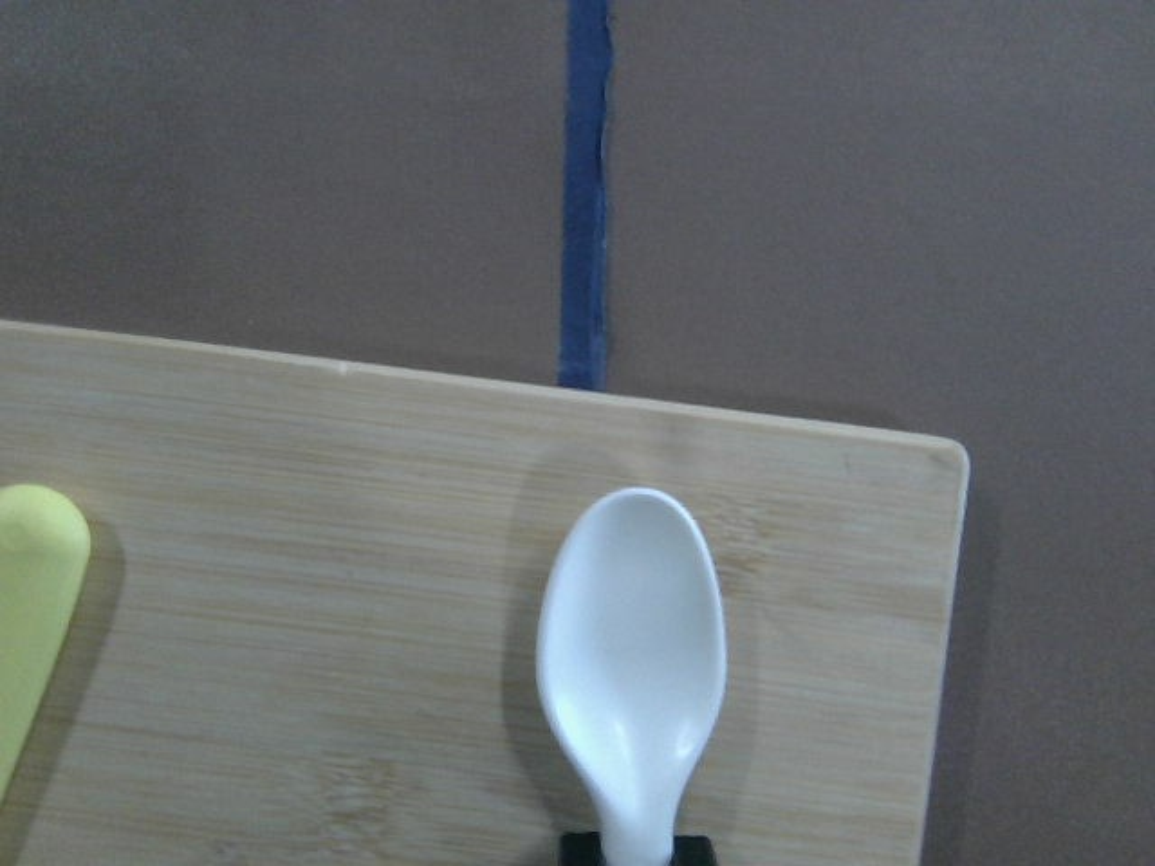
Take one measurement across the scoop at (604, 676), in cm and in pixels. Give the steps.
Physical span ≈ 3.4 cm
Opposite edges: (538, 676), (724, 676)
Span in pixels = 724 − 538 = 186 px
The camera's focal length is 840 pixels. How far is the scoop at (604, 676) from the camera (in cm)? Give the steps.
Depth = focal length × physical span / span in pixels = 840 × 3.4 / 186 = 15.4 cm
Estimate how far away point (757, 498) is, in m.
0.17
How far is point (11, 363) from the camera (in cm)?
17.0
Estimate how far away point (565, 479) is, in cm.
16.8
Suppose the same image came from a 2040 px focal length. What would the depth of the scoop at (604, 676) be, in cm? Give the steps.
Depth = focal length × physical span / span in pixels = 2040 × 3.4 / 186 = 37.3 cm
